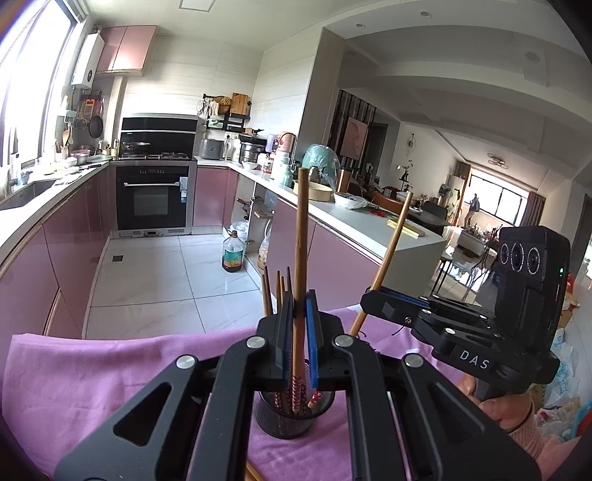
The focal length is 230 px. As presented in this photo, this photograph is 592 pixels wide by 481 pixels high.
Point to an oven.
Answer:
(151, 196)

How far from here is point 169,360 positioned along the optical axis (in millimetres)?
272

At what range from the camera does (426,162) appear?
4658mm

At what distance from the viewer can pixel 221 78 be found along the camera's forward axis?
6.639 feet

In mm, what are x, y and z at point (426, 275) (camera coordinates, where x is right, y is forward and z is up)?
(643, 1002, -180)

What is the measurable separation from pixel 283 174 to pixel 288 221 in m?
0.383

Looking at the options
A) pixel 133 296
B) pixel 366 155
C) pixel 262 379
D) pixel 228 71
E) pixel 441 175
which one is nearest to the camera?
pixel 262 379

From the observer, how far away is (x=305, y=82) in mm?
1506

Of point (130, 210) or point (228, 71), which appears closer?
point (130, 210)

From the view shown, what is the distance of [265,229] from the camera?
1.781m

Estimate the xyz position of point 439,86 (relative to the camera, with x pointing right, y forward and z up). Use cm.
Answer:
(148.3, 162.0, 159.5)

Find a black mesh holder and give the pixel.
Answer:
[292,414]

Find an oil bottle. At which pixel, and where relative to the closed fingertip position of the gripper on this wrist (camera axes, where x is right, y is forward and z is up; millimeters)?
(232, 251), offset (-498, 1583, -64)

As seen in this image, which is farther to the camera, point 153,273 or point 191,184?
point 191,184

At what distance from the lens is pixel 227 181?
2128 mm

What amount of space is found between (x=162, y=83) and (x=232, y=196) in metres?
1.550

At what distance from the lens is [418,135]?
4164mm

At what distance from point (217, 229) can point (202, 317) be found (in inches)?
48.32

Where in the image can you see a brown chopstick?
(300, 229)

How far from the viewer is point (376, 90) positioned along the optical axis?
288.1 cm

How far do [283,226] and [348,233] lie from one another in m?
0.537
